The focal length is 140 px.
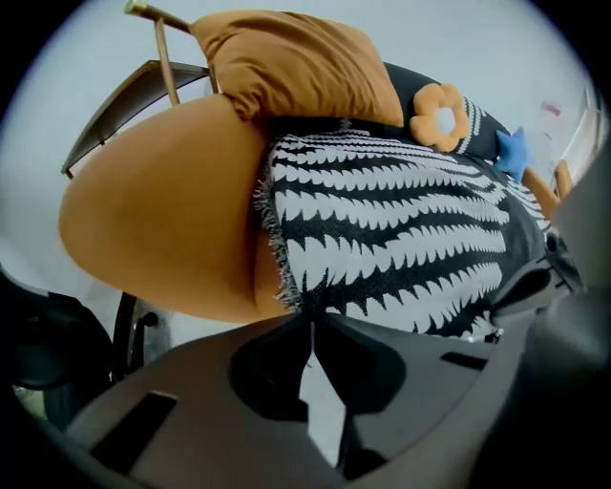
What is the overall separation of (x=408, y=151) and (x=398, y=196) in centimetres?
26.4

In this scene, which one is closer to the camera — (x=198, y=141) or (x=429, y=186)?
(x=198, y=141)

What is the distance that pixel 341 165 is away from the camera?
22.2 cm

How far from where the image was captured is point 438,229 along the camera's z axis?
175mm

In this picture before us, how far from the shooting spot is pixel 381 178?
0.21 metres

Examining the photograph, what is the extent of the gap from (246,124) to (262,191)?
108 mm

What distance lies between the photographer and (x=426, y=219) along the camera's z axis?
0.598 ft

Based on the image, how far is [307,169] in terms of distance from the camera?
21.4cm

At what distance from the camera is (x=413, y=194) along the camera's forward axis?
0.662 ft

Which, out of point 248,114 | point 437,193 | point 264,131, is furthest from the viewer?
point 264,131

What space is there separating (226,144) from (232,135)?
22mm

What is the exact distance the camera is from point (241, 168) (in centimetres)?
17.0

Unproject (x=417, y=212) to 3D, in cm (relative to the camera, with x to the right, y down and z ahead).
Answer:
(16.6, -4.8, 18.7)

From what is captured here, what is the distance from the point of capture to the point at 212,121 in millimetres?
107

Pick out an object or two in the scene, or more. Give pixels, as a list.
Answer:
- flower-shaped cushion [439, 116]
- orange cushion [295, 62]
- blue star [513, 152]

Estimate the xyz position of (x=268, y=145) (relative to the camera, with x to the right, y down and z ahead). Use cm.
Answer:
(-8.4, -21.0, 26.8)

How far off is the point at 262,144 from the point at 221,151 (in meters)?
0.14

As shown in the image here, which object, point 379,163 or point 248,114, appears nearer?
point 248,114
